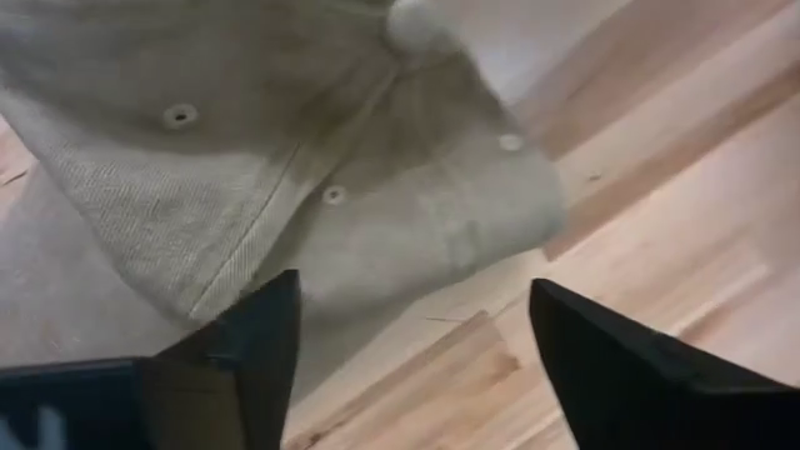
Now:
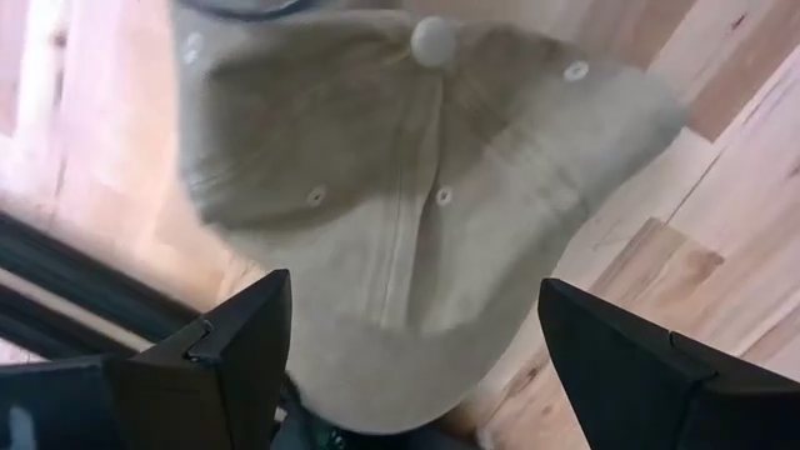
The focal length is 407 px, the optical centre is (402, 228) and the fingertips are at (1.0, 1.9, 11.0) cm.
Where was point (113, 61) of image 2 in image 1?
out of view
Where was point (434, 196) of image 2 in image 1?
[322, 191]
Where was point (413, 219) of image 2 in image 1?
[290, 201]
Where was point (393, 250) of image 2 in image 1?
[252, 224]
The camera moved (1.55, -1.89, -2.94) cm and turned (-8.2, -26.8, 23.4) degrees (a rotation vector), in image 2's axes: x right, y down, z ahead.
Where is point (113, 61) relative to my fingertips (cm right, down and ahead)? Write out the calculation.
In image 1: out of view, so can't triangulate
Estimated depth ≈ 20.0 cm
Right of the camera ≈ -14.5 cm
Down from the camera ≈ -8.3 cm
Offset = (right, down, depth) - fingertips = (-14.5, -8.3, 20.0) - (1.0, 1.9, 11.0) = (-15.5, -10.2, 9.0) cm
Between the fingers? no
